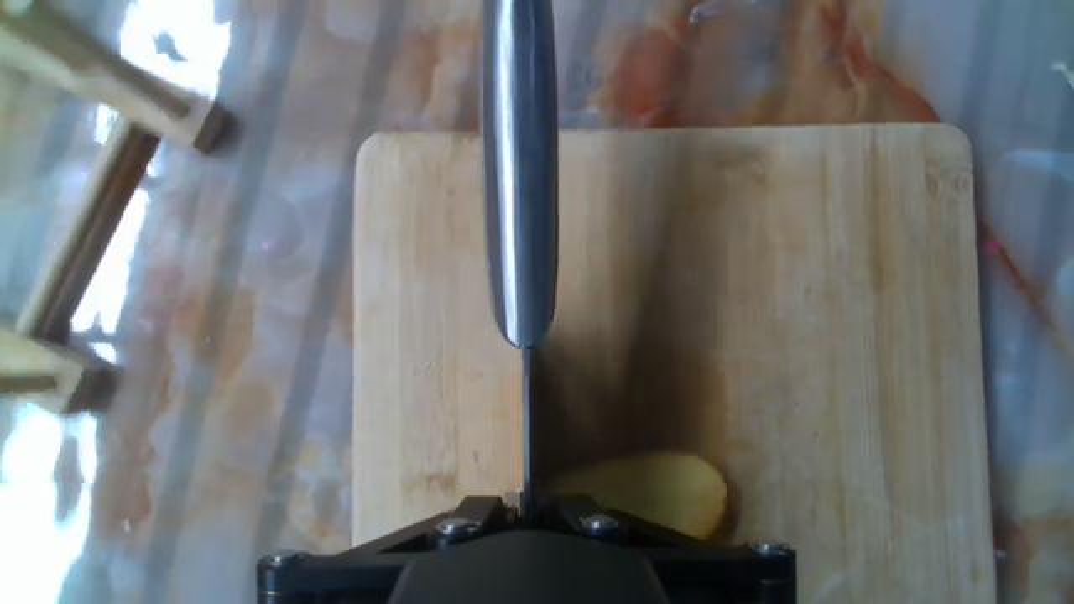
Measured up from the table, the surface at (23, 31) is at 2.0 centimeters.
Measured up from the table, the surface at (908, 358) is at 1.8 centimeters.
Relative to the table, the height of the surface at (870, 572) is 1.7 centimeters.
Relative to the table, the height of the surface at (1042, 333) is 0.0 centimeters.
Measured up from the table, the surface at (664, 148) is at 1.7 centimeters.
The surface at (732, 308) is 1.7 centimeters above the table.
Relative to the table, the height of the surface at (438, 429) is 1.9 centimeters.
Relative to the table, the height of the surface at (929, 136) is 1.8 centimeters.
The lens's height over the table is 29.9 centimeters.
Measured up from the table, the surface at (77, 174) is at 0.0 centimeters.
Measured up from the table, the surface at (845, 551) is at 1.7 centimeters.
